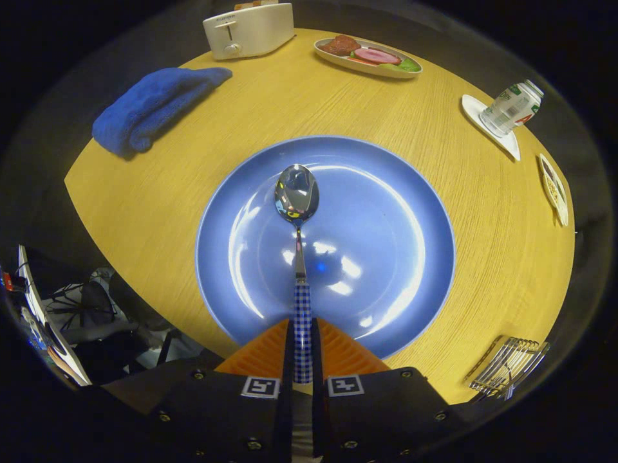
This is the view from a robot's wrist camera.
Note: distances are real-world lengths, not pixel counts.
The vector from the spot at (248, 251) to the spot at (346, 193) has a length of 3.9 inches.
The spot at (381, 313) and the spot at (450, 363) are 5.4 inches apart.
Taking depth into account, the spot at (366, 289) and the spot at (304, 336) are 2.8 inches apart.
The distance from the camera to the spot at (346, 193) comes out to 7.0 inches.
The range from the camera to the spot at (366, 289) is 6.5 inches.
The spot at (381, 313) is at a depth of 6.2 inches.
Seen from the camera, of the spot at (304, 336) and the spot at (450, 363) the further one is the spot at (450, 363).
